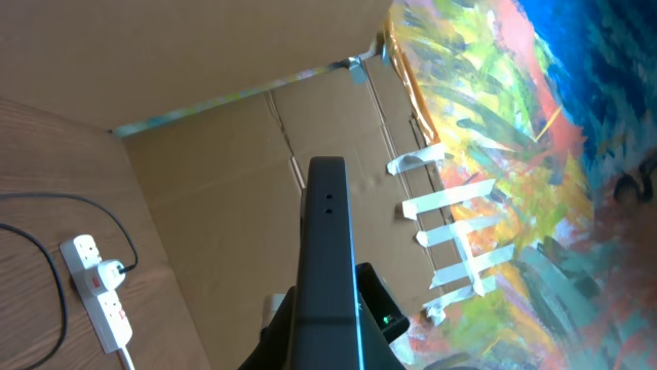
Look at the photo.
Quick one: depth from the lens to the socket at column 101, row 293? 546 mm
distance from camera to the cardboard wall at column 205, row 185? 968 mm
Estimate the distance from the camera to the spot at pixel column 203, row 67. 715 mm
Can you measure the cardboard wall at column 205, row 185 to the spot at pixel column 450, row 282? 807 mm
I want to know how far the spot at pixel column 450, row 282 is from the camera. 1056 mm
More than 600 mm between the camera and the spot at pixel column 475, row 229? Yes
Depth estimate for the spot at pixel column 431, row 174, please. 1046 mm
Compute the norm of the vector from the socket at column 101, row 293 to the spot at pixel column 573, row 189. 1338 mm
